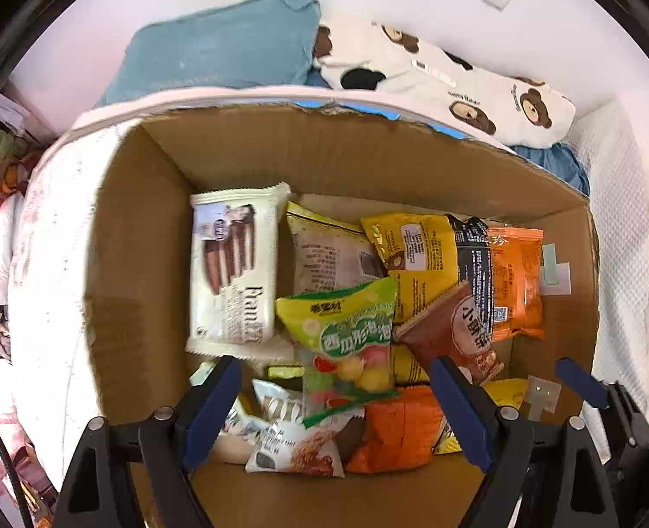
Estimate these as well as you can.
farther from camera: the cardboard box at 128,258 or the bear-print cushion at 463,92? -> bear-print cushion
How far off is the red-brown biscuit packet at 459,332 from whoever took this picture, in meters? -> 0.182
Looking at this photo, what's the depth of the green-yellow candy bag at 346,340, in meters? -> 0.160
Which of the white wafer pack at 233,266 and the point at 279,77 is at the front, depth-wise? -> white wafer pack at 233,266
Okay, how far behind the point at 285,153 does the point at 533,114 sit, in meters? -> 0.535
